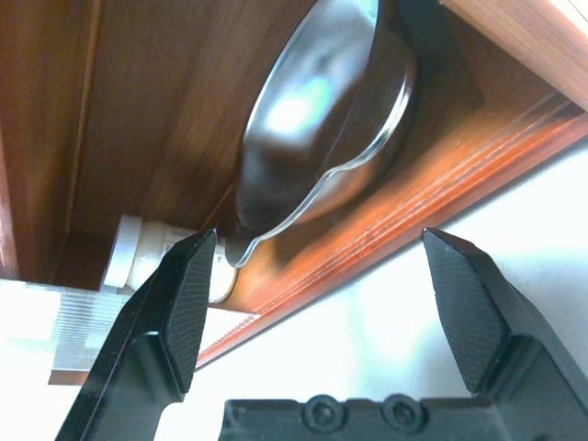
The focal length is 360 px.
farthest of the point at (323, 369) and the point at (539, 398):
point at (323, 369)
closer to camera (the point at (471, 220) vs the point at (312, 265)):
point at (471, 220)
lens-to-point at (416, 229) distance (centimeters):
14.3
